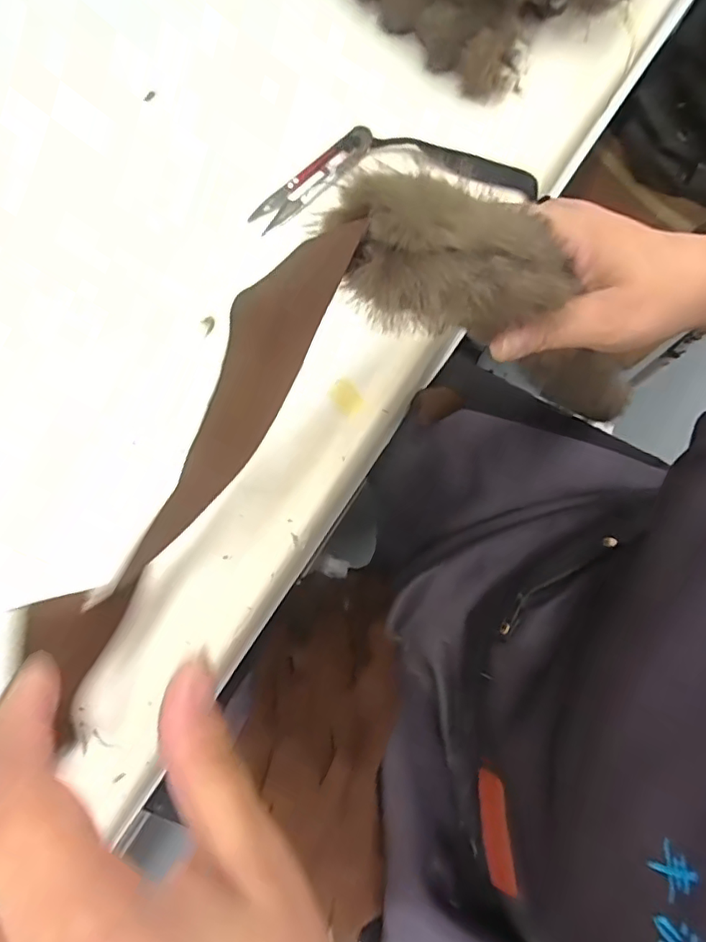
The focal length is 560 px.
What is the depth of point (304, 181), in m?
0.36
